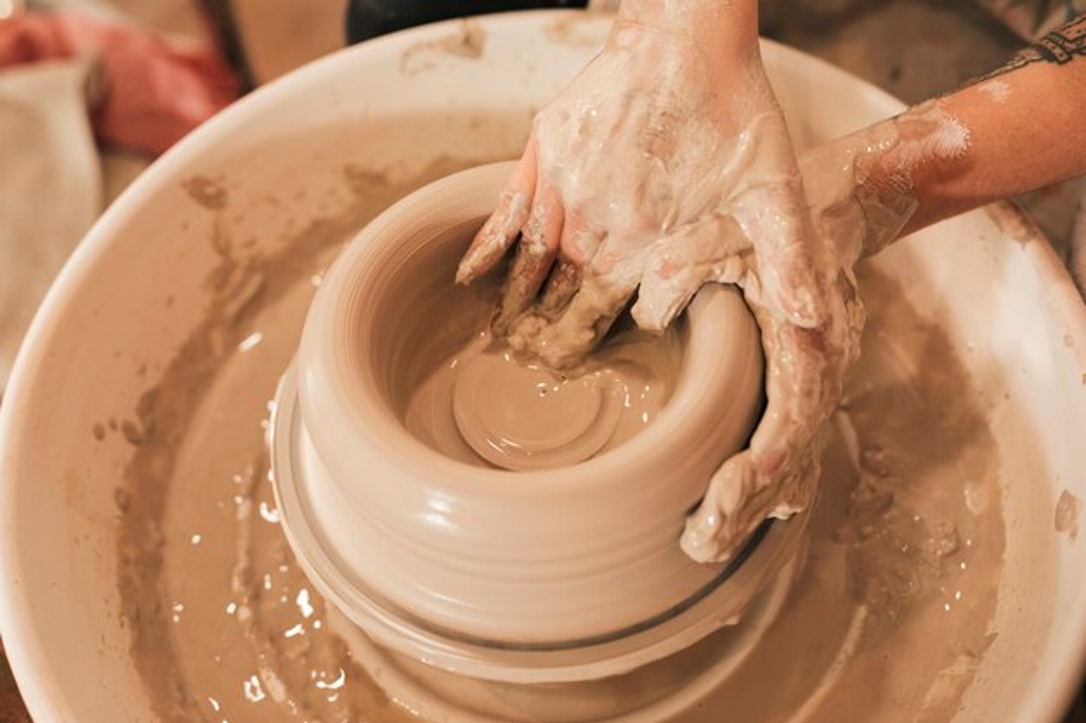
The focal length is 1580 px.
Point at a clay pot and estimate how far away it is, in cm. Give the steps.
Position in the image: (502, 522)
Opposite edges: (304, 340), (726, 621)
Apparent span = sqrt((726 - 304)^2 + (621 - 340)^2) = 507 px
Real span ≈ 21.5 cm
Distance = focal length * real span / apparent span = 1580 * 21.5 / 507 = 67.0 cm
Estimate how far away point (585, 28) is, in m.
0.892
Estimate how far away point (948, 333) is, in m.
0.859
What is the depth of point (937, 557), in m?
0.784
